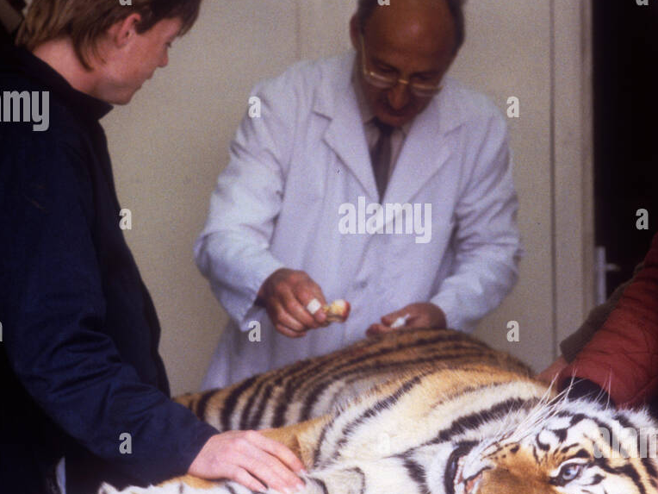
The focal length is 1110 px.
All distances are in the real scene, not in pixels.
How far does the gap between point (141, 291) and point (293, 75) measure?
722 mm

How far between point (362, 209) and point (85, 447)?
0.85m

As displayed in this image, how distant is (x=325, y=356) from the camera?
101 inches

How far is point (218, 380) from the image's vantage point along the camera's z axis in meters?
2.61

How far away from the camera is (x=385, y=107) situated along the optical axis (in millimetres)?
2544

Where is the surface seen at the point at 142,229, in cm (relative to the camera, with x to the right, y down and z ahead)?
(-43, -4, 261)

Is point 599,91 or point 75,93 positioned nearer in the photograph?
point 75,93

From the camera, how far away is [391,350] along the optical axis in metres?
2.52

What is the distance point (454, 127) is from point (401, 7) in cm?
30

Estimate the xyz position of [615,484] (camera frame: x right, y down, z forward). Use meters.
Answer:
(0.49, 0.41, 1.88)

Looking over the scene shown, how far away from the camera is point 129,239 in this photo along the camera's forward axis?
8.46 ft

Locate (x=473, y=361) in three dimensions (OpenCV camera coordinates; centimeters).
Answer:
(32, 25, 242)

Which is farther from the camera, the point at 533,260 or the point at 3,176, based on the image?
the point at 533,260

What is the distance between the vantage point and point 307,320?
2382mm

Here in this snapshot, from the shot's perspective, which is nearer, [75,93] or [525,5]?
[75,93]

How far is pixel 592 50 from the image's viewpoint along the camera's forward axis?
2.62 m

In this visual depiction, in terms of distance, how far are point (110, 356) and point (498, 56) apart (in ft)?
4.02

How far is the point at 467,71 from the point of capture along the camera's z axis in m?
2.60

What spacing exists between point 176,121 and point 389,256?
2.00 feet

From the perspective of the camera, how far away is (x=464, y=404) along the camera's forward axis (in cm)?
224

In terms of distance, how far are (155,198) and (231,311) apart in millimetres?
352
